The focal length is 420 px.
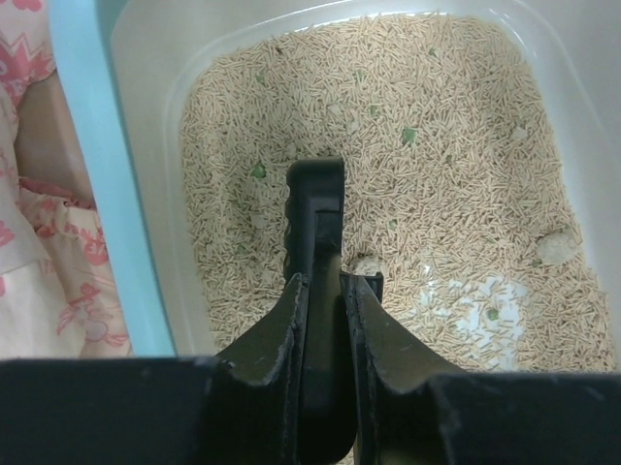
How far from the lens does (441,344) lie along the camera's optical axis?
314 millimetres

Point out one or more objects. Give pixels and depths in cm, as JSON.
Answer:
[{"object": "scoop handle", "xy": [317, 207], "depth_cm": 18.9}]

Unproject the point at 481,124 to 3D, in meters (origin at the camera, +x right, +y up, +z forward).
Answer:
(0.126, 0.079, 0.301)

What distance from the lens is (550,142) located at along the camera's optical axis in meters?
0.30

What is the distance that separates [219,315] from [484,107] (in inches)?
9.53

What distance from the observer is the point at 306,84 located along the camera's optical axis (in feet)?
0.96

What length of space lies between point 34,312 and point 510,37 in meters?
0.35

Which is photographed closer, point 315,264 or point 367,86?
point 315,264

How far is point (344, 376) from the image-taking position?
9.7 cm

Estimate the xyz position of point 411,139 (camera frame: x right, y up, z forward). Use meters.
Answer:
(0.073, 0.067, 0.298)

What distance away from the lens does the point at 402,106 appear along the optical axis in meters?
0.30

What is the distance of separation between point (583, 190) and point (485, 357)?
14.7 cm

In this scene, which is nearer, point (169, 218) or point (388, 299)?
point (169, 218)

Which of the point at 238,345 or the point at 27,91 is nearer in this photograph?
the point at 238,345

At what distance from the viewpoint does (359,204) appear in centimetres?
29.9

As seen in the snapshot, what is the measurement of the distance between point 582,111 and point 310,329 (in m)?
0.28

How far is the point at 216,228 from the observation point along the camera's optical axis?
0.29 metres

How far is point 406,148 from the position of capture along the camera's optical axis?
298mm
